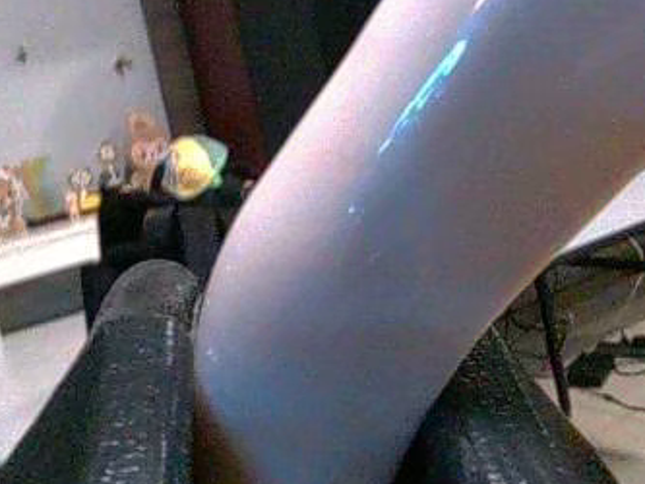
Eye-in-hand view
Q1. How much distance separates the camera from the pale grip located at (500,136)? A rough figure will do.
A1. 0.06 metres

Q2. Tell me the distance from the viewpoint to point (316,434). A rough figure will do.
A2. 0.06 metres

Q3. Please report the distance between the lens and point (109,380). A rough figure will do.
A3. 0.06 metres

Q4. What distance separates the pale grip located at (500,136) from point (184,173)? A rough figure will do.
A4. 0.86 metres

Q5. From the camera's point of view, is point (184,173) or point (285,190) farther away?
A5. Point (184,173)

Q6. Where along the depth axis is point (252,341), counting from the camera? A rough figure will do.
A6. 0.06 metres

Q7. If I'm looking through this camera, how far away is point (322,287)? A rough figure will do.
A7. 0.06 metres

